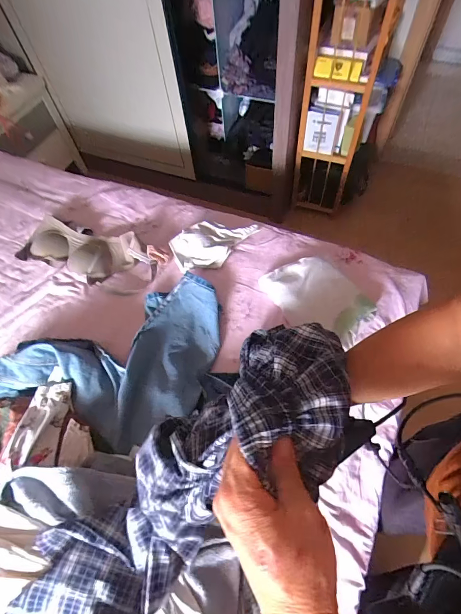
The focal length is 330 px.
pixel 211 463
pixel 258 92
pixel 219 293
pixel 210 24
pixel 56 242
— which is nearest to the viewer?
pixel 211 463

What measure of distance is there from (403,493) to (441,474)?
0.199 meters

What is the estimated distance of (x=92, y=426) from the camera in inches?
25.31

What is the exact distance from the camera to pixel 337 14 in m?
1.002

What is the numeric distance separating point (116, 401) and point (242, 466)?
1.690 ft

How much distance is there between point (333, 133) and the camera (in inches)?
50.80

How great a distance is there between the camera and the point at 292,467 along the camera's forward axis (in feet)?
0.764

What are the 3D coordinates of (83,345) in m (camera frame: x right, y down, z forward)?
(-0.336, 0.089, 0.746)

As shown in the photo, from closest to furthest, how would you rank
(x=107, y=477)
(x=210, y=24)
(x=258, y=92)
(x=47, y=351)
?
(x=107, y=477)
(x=47, y=351)
(x=210, y=24)
(x=258, y=92)

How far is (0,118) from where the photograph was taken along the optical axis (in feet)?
4.483

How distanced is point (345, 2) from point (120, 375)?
1.233m

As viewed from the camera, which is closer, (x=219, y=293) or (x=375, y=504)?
(x=375, y=504)

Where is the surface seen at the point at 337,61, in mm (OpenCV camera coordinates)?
(364, -839, 1118)

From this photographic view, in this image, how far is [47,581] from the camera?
0.456 meters

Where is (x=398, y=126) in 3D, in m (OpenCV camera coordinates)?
(1.049, -1.128, 2.039)

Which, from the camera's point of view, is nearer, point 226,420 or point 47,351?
point 226,420

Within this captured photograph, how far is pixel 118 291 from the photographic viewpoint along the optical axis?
0.853 m

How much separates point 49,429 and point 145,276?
1.424ft

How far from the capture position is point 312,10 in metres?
0.963

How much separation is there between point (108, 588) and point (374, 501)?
48.1 centimetres

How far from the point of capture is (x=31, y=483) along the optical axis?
544 millimetres

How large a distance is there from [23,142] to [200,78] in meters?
0.863

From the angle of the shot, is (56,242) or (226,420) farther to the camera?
(56,242)
